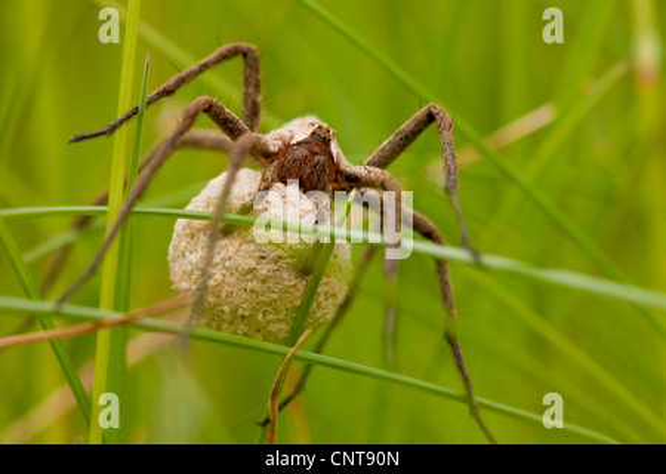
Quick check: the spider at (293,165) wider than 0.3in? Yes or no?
Yes
